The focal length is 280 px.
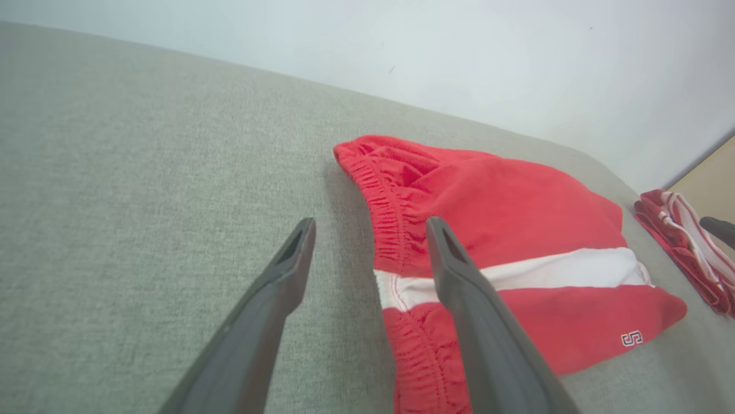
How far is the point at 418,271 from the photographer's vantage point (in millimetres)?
141

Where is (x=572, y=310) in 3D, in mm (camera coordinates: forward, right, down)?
(194, 146, 66)

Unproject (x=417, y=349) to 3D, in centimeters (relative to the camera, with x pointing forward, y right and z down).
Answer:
(11.5, 2.0, 5.4)

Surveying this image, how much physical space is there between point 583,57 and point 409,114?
51.8 cm

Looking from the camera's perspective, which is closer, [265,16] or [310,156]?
[310,156]

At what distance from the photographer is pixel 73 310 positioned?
114 millimetres

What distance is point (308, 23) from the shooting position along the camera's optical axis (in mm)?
457

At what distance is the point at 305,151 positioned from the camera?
23.0cm

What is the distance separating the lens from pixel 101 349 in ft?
0.362

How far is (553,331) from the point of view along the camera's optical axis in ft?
0.602

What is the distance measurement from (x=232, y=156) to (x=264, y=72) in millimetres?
181

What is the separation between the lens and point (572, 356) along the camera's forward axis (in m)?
0.188

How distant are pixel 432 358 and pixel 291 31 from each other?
0.534 m

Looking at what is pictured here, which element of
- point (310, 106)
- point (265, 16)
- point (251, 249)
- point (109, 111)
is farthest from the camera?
point (265, 16)

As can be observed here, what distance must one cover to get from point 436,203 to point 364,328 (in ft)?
0.270

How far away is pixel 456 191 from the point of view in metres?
0.174

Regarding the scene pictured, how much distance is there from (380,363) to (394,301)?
4.5 cm

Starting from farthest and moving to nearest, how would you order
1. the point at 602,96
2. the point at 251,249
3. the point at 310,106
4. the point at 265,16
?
the point at 602,96 > the point at 265,16 > the point at 310,106 > the point at 251,249

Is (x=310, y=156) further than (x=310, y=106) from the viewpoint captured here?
No

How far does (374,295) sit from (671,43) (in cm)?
95.3

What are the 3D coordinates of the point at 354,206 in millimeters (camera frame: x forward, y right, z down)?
(207, -11, -9)

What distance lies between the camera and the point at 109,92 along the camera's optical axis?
0.206 m
